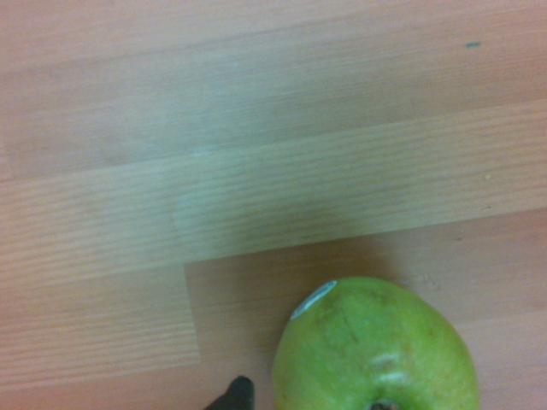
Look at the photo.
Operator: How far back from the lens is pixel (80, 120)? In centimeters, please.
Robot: About 18.7 centimetres from the camera.
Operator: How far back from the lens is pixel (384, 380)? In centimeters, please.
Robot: About 14.7 centimetres from the camera.
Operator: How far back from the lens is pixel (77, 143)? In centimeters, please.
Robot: About 18.8 centimetres from the camera.
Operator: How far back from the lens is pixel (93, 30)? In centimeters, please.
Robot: About 18.5 centimetres from the camera.
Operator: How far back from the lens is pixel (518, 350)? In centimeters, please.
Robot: About 19.9 centimetres from the camera.
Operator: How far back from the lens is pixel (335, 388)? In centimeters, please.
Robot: About 14.9 centimetres from the camera.
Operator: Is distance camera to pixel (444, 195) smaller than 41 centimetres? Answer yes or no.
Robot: yes
